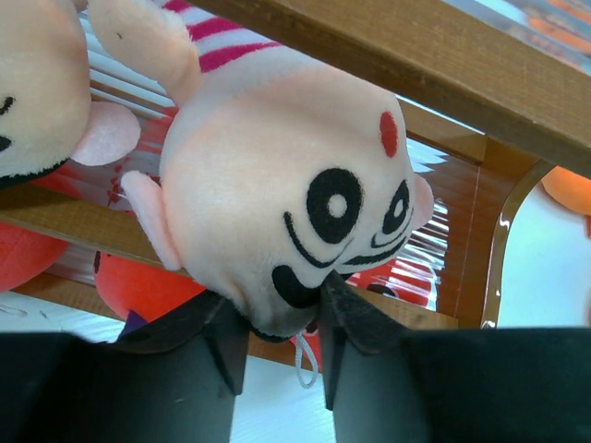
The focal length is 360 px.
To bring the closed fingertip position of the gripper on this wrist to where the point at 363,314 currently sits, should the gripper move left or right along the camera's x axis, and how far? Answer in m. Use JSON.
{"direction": "right", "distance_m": 0.022}

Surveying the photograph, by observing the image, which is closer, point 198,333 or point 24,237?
point 198,333

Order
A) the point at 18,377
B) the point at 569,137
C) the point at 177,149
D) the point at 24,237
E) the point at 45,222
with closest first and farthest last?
the point at 18,377 → the point at 569,137 → the point at 177,149 → the point at 45,222 → the point at 24,237

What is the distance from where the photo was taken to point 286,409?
32.5cm

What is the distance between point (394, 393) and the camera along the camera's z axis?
47 mm

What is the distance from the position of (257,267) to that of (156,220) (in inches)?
1.27

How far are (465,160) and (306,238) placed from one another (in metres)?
0.18

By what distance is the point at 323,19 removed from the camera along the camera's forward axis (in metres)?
0.06

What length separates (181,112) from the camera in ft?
0.35

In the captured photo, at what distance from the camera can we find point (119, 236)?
17.3 cm

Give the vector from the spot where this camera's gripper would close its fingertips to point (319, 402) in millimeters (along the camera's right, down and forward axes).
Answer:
(25, 147, 183)

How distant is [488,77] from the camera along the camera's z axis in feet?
0.23

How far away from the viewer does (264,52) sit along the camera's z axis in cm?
10.2

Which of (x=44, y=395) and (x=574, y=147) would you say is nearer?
(x=44, y=395)

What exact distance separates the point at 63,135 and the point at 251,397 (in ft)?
0.88

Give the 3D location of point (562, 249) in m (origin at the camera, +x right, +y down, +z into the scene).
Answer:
(0.329, 0.028, 0.444)

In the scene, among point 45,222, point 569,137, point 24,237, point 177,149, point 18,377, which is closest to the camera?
point 18,377

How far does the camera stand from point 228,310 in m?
0.10

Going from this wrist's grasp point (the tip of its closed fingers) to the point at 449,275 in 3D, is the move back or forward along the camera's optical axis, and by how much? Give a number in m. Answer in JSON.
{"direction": "forward", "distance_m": 0.076}

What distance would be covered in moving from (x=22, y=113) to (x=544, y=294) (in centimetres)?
50.3

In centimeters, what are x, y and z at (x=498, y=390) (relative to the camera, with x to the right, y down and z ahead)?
(1.7, 1.4, 3.0)

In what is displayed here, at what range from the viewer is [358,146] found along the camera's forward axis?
10.7 cm

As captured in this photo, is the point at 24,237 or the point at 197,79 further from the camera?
the point at 24,237

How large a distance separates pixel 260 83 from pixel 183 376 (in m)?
0.07

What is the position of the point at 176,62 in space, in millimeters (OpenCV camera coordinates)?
(-36, -48, 105)

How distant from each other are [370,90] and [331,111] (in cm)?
1.6

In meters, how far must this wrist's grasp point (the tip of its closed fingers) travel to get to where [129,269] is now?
0.11
